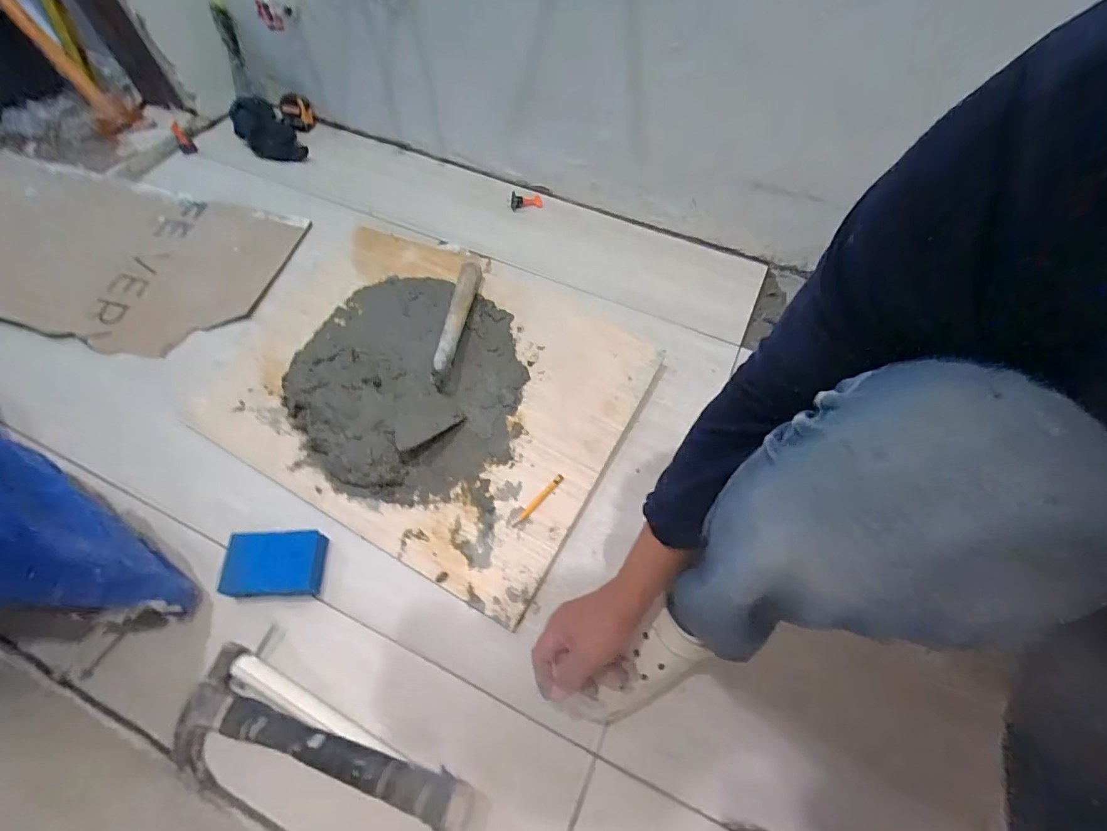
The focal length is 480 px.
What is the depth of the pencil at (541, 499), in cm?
62.9
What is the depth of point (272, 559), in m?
0.57
